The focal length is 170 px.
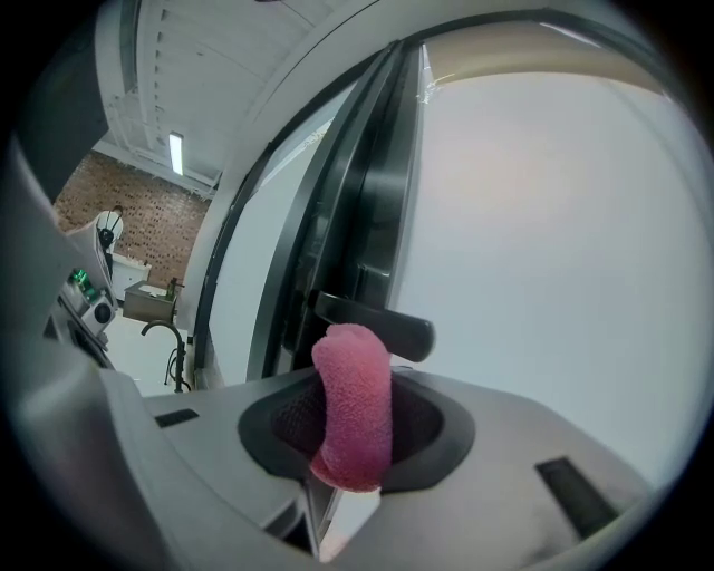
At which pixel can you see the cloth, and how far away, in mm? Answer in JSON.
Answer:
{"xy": [354, 407], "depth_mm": 82}

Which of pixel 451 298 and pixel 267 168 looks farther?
pixel 267 168

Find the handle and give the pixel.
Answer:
(385, 327)

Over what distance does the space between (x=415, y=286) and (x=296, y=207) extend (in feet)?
0.693

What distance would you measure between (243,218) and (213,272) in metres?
0.621

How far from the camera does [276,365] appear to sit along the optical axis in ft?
0.644

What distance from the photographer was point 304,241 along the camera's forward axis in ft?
0.733

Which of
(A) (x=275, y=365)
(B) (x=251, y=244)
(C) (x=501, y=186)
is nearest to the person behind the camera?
(C) (x=501, y=186)

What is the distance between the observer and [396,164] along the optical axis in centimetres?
21.1

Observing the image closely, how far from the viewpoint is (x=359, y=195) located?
0.234 meters

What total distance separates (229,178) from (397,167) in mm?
2881

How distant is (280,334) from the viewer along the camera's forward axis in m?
0.205

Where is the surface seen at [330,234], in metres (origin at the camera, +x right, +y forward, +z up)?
(-0.036, 0.206, 0.058)

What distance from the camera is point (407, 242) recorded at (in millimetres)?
184

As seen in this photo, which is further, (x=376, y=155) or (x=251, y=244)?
(x=251, y=244)

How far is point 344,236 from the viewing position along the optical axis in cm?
22.1

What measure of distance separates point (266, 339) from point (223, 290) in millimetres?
1157

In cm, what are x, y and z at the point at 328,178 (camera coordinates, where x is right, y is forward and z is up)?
(-4.7, 23.3, 15.6)

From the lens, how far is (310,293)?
19.1 cm
